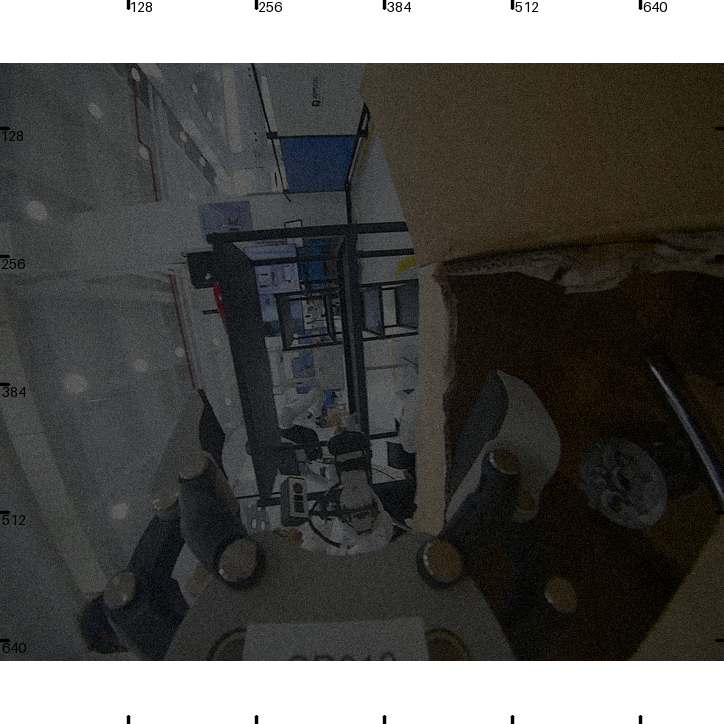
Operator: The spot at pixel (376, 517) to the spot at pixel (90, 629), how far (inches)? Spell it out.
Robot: Forty-one inches
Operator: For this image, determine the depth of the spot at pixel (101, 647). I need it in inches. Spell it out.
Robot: Twenty-eight inches
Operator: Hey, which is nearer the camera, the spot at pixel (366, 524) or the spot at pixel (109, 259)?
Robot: The spot at pixel (366, 524)
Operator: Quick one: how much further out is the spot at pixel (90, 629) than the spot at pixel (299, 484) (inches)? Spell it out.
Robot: Twelve inches
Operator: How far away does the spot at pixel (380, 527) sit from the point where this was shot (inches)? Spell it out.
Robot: Seventeen inches
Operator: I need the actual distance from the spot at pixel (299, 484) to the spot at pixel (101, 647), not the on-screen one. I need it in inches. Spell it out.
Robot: Thirty-eight inches
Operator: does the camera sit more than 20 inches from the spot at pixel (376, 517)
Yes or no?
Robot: No
